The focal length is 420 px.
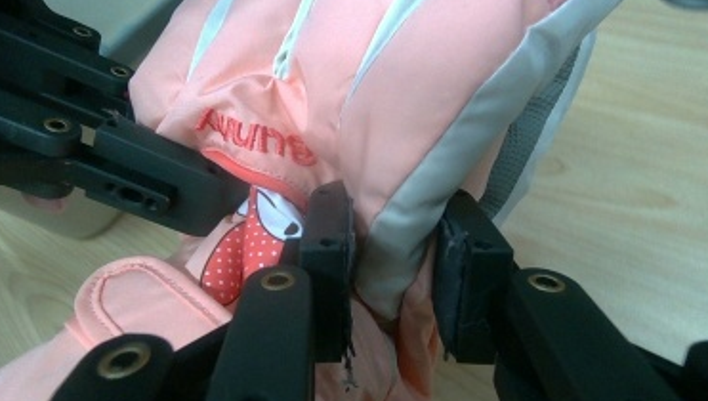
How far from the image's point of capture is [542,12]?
0.07m

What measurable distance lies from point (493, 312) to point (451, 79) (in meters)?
0.04

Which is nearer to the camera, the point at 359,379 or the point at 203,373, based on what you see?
the point at 203,373

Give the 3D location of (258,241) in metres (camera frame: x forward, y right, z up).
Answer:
(0.091, -0.021, -0.009)

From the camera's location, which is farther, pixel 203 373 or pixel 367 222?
pixel 367 222

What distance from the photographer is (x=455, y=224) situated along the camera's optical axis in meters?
0.08

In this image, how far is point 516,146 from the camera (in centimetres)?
12.1

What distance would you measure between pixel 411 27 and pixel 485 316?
55 mm

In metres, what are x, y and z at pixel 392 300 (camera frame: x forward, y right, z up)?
(0.097, 0.009, -0.023)

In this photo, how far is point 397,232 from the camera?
8.6 centimetres

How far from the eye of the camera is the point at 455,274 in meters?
0.08

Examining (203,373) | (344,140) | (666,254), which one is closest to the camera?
(203,373)

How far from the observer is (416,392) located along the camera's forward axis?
108 mm

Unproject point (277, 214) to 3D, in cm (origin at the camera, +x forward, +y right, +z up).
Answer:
(9.2, -1.7, -0.3)

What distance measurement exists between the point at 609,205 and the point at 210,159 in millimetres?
195

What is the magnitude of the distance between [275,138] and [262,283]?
40 mm

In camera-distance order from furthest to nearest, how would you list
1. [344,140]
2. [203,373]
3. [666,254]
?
[666,254] → [344,140] → [203,373]

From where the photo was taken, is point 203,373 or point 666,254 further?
point 666,254

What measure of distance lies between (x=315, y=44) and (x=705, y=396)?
3.38 inches

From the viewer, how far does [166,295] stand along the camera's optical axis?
0.283 feet

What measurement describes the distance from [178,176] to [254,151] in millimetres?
18

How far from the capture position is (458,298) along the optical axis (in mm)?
78

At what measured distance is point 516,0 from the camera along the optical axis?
68 mm
